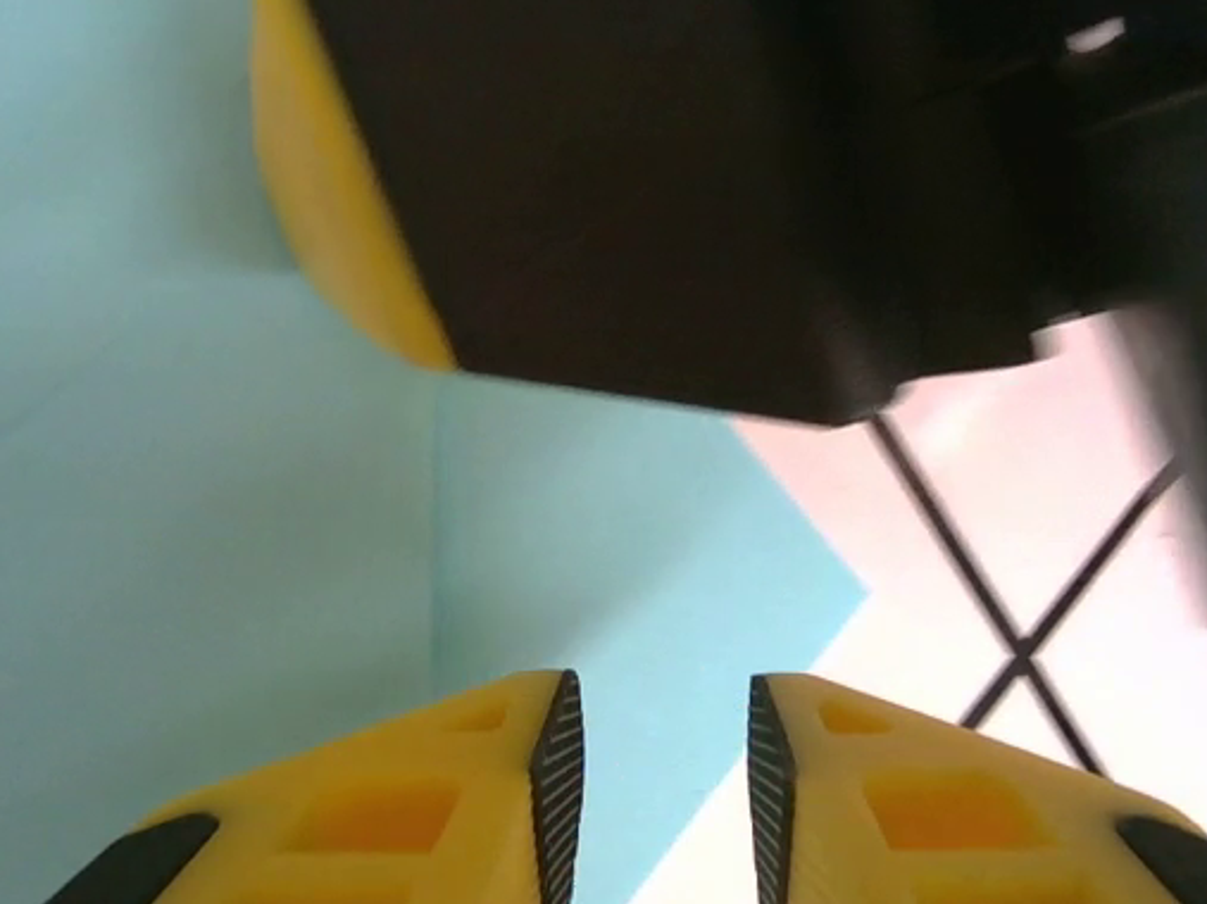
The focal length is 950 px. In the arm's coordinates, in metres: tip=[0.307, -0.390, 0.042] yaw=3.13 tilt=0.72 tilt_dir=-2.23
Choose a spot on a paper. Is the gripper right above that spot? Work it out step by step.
Paper: at (158, 510)
Spot straight below the gripper: (554, 659)
Gap right in the picture ≈ -0.046 m
Gap up in the picture ≈ 0.019 m
Picture right, in the arm's axes = (cos(yaw), sin(yaw)) = (cos(3.13), sin(3.13)) = (-1.000, 0.012)
Picture up, in the arm's axes = (-sin(yaw), cos(yaw)) = (-0.012, -1.000)
Move = gap right * picture right + gap up * picture up = -0.046 * (-1.000, 0.012) + 0.019 * (-0.012, -1.000) = (0.046, -0.020) m
Goal = tip + move = (0.307, -0.390) + (0.046, -0.020) = (0.353, -0.410) m
Distance to move = sqrt(0.046^2 + (-0.020)^2) = 0.050 m
Lined up (within 0.02 m)? 0.050 >= 0.02, so no
